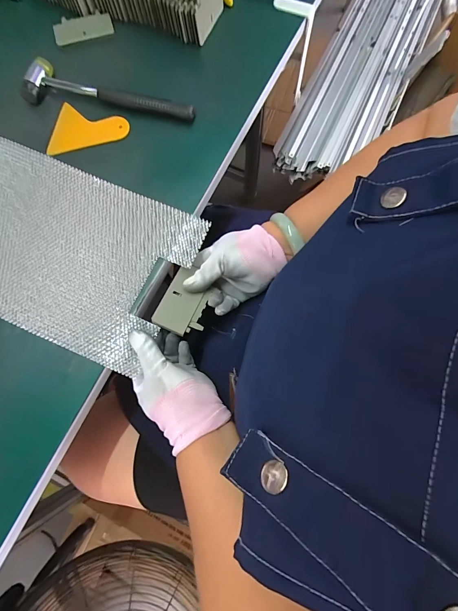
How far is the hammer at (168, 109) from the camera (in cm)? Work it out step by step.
Opposite edges: (26, 71), (190, 123)
Physical span across the view ≈ 23.6 cm
Apparent span = sqrt((190 - 26)^2 + (123 - 71)^2) = 172 px
Focal length ≈ 310 px
Distance from the camera = focal length * physical span / apparent span = 310 * 23.6 / 172 = 42.5 cm
